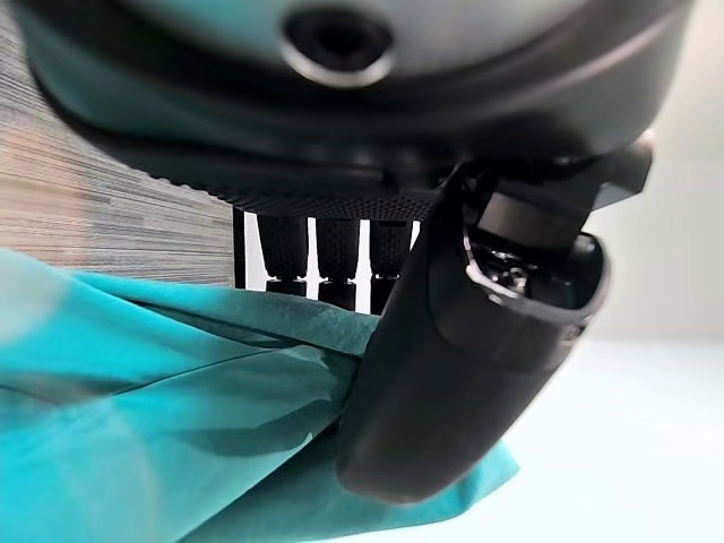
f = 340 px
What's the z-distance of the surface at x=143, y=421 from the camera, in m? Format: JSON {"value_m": 0.109}
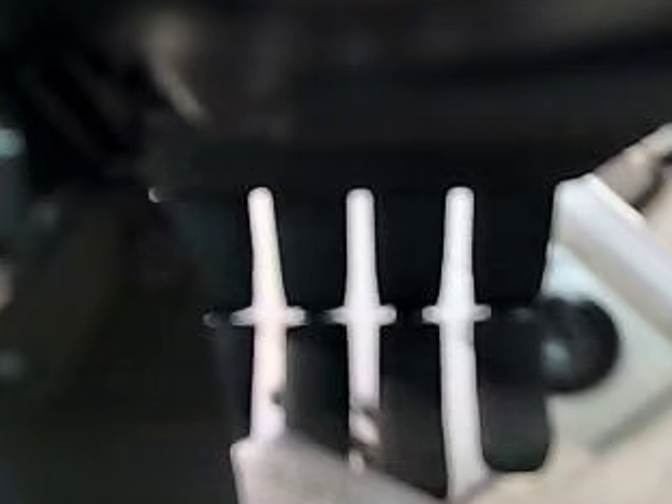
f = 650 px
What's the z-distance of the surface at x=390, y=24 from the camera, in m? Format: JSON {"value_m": 0.061}
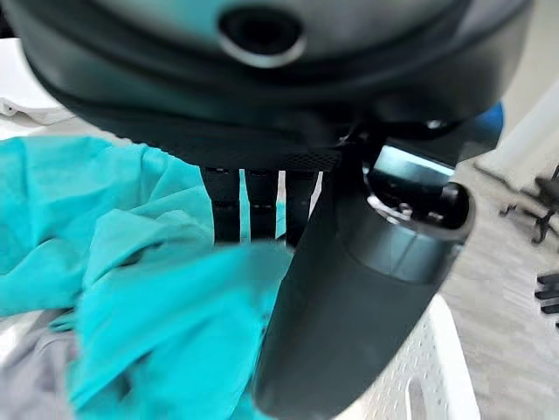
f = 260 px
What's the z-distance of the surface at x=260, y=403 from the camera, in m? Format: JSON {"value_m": 0.098}
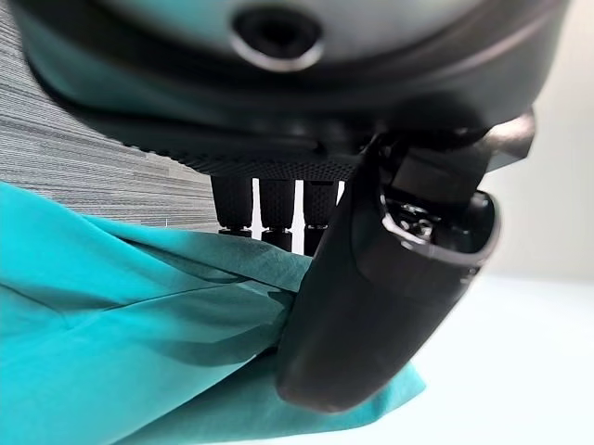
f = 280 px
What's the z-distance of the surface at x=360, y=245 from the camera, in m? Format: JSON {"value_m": 0.063}
